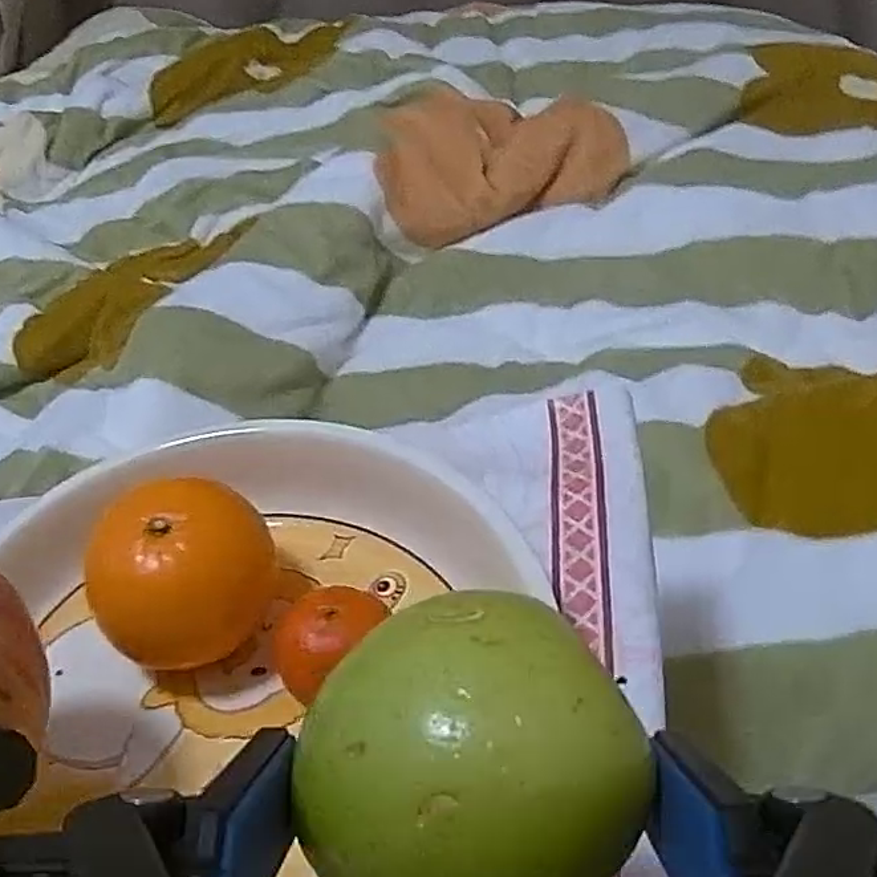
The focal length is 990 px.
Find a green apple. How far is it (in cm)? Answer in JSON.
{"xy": [470, 779], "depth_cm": 11.7}
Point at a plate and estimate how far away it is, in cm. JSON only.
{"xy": [360, 510], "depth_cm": 32.3}
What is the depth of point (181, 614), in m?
0.271
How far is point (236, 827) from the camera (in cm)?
10.7
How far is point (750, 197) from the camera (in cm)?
75.4
